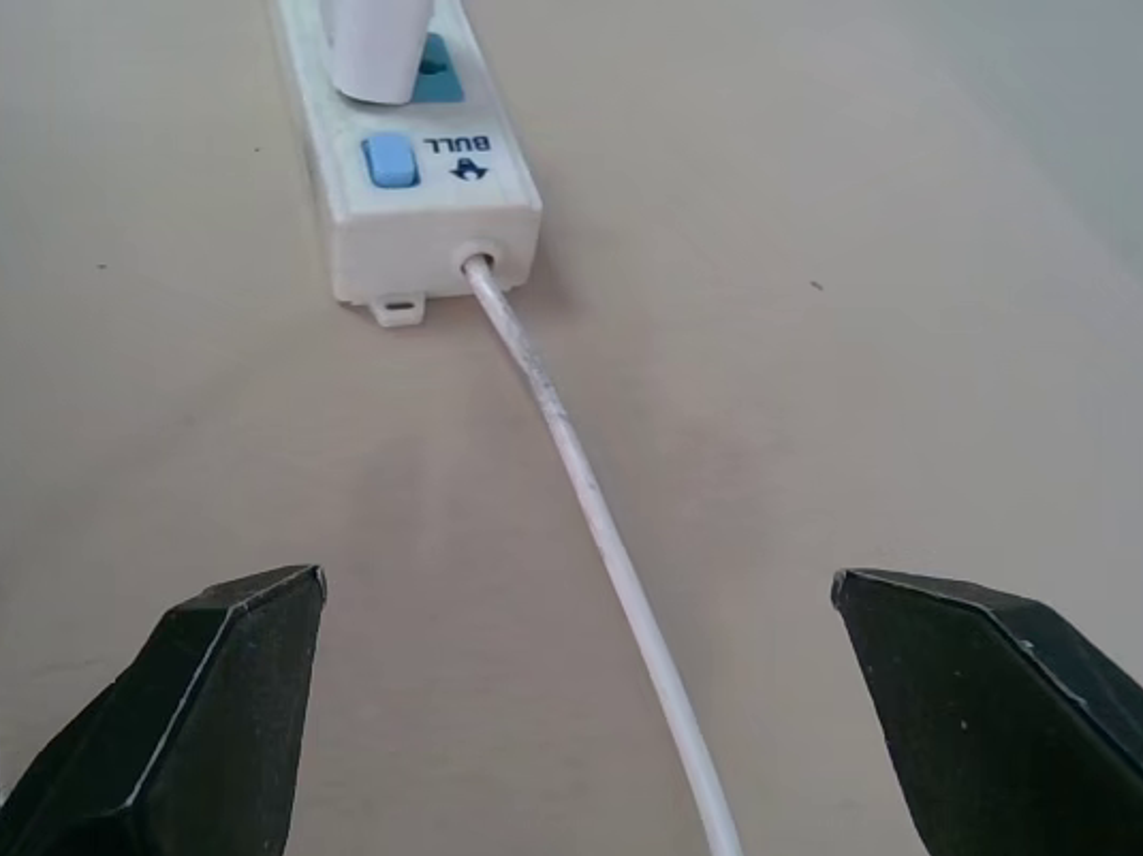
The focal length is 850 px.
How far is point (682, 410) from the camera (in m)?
0.264
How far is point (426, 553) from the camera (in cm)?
22.2
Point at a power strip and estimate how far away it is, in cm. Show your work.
Location: (424, 182)
Edge pixels: (311, 170), (509, 126)
Size in pixels = sqrt((509 - 311)**2 + (170 - 126)**2) = 203 px
Real size ~ 6.0 cm
Depth = focal length * real size / size in pixels = 850 * 6.0 / 203 = 25.1 cm
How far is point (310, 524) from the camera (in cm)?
21.9
